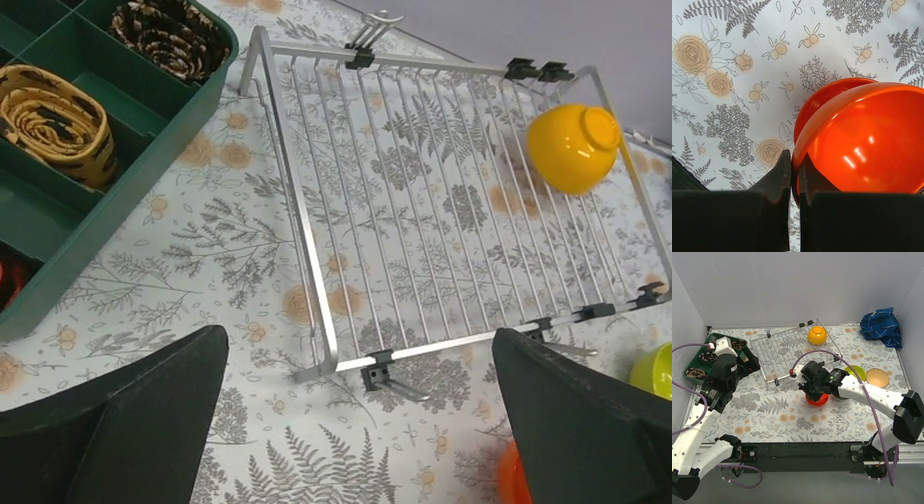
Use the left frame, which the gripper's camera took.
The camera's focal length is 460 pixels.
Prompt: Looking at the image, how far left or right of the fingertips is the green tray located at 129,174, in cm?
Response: 16.4 centimeters to the left.

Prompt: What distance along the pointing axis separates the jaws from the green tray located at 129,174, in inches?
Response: 7.1 inches.

